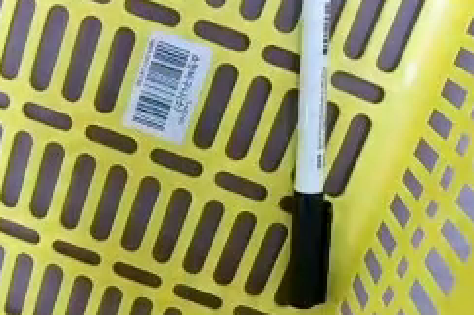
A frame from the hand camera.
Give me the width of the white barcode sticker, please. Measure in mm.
About 24 millimetres.
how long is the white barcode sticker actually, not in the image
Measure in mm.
38 millimetres or so.
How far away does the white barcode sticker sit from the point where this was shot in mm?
Roughly 268 millimetres.
